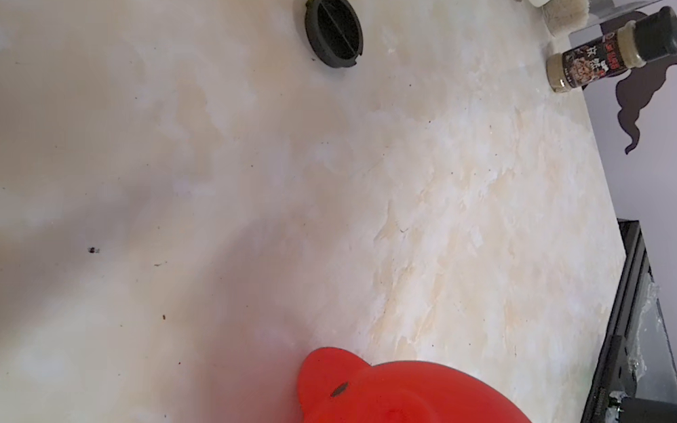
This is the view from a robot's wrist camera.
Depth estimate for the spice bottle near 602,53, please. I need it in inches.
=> about 17.1 inches
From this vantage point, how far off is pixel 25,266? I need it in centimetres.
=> about 13.0 centimetres
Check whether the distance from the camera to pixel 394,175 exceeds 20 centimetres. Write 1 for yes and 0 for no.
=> 1
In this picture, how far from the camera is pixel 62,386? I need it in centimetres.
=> about 13.3 centimetres
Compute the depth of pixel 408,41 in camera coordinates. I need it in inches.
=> about 11.6 inches
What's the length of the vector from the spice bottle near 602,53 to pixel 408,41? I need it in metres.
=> about 0.249 metres
